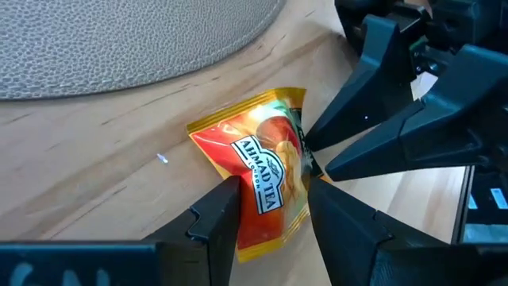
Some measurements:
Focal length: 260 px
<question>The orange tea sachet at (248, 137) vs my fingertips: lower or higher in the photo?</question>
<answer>Higher</answer>
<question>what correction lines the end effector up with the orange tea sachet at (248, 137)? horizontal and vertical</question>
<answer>Left by 1.3 cm / up by 2.1 cm</answer>
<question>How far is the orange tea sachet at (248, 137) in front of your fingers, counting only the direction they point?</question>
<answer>0.7 cm</answer>
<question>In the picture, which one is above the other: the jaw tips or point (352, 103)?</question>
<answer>Point (352, 103)</answer>
